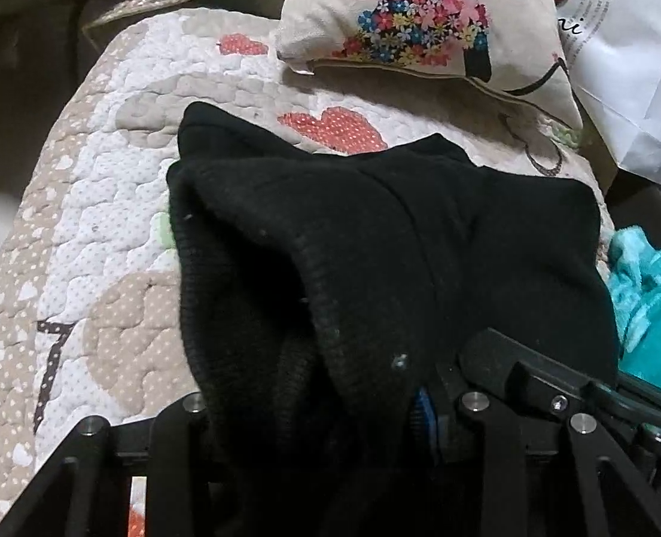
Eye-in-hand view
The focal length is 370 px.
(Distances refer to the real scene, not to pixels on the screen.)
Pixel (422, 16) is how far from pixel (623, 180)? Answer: 492 millimetres.
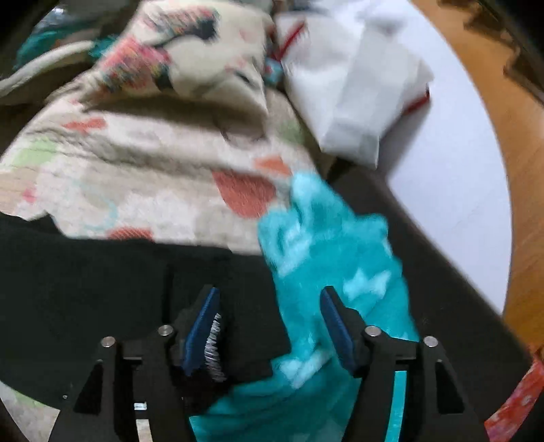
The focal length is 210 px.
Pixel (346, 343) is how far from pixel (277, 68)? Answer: 570 millimetres.
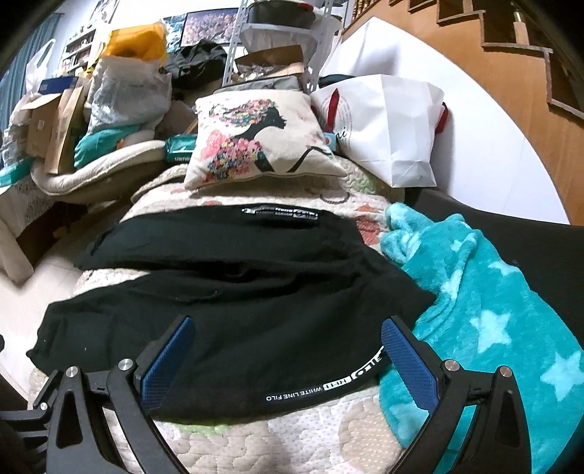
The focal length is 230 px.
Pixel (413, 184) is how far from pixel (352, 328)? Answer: 477 millimetres.
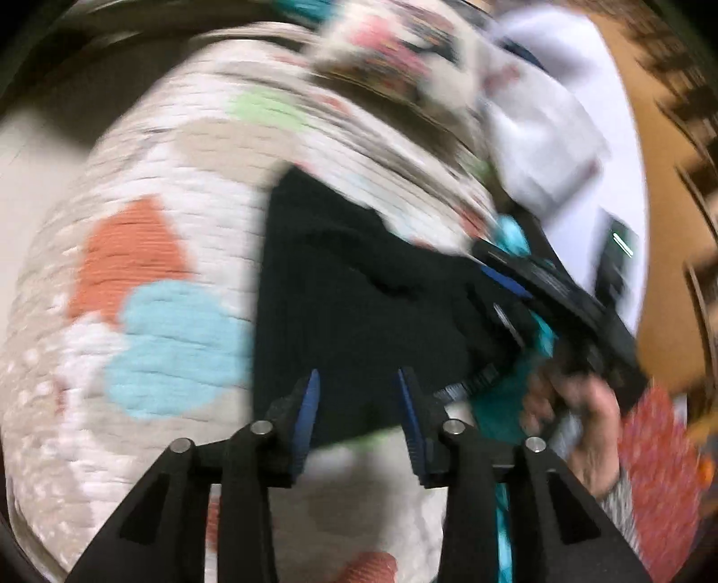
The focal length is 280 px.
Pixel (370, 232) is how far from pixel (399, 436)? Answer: 180 millimetres.
